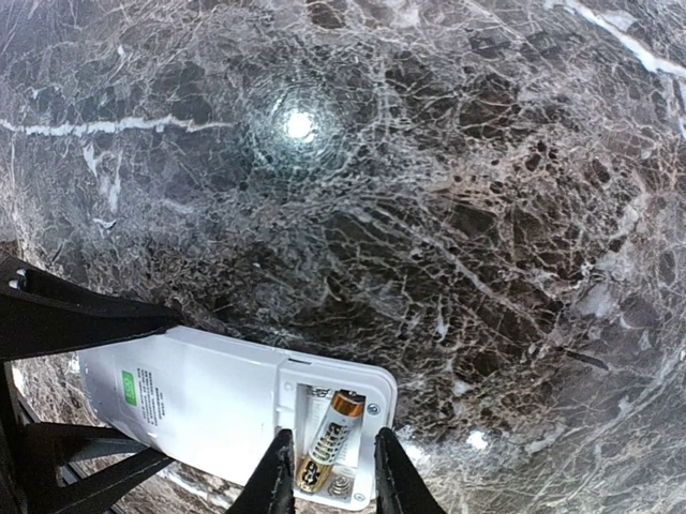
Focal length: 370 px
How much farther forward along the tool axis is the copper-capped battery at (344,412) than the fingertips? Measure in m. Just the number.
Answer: 0.014
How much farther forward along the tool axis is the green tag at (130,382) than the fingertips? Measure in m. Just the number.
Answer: 0.028
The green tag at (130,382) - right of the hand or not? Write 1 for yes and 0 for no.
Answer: 0
